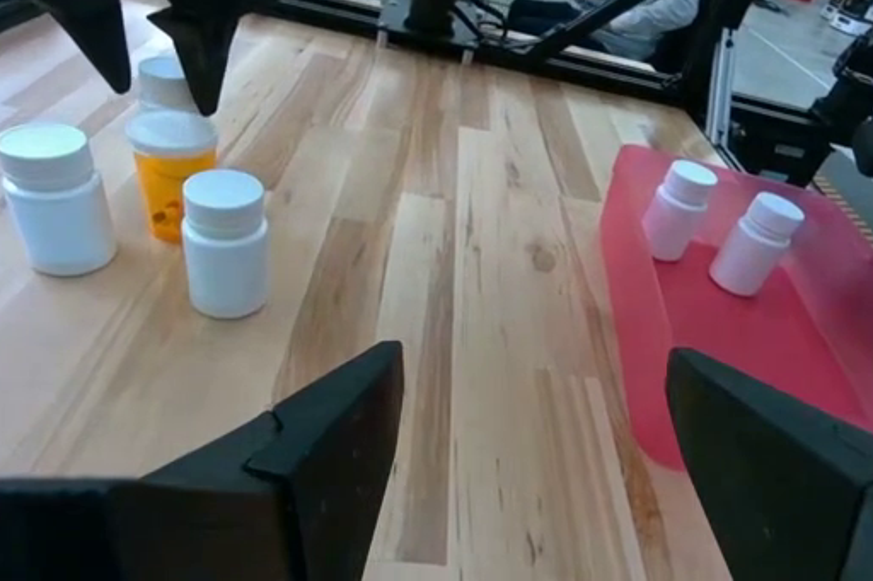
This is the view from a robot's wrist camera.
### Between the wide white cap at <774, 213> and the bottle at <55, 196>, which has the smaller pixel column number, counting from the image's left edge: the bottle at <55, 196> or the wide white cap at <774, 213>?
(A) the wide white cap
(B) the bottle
(B) the bottle

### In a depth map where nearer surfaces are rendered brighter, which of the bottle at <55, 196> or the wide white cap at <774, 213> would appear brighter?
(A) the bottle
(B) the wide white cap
(A) the bottle

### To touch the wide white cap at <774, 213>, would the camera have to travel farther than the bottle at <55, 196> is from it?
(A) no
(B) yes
(B) yes

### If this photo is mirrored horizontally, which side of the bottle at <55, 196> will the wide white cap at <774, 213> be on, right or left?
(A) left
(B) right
(A) left

